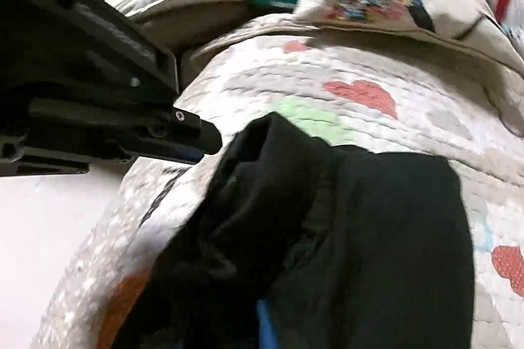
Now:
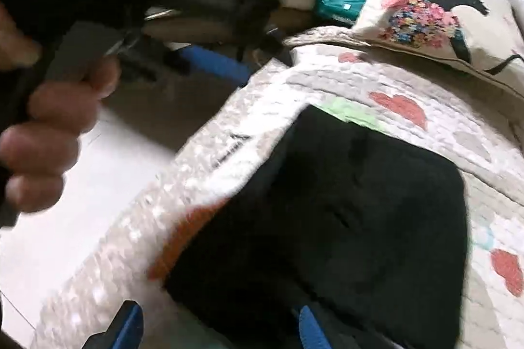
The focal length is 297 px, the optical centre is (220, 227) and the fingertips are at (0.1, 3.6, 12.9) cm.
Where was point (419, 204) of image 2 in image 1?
[405, 216]
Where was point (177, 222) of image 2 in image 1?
[109, 297]
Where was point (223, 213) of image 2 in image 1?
[158, 280]
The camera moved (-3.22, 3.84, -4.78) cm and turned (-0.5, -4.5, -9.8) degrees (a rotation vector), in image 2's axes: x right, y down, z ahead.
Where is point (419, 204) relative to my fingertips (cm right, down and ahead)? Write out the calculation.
Same point in image 1: (405, 216)
Lens distortion: too large to triangulate
Depth by eye ~ 18.3 cm
Right of the camera ~ 14.8 cm
Down from the camera ~ -1.7 cm
From the fingertips = (right, down, depth) - fingertips = (14.8, -1.7, 18.3) - (0.1, 3.6, 12.9) = (14.7, -5.3, 5.4) cm
Would the fingertips close on that exact spot? no
